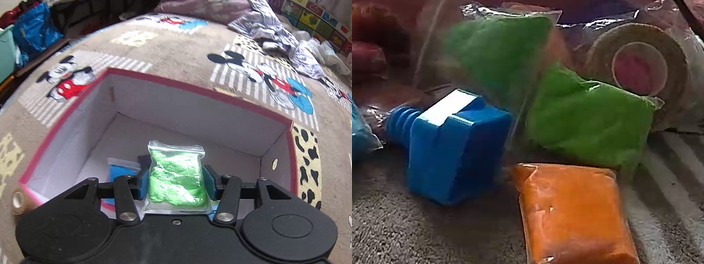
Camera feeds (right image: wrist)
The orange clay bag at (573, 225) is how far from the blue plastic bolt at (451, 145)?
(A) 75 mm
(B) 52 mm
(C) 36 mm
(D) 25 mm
(B)
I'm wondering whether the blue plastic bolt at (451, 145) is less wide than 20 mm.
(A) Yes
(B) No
(B)
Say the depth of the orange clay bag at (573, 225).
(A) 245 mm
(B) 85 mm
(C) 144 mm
(C)
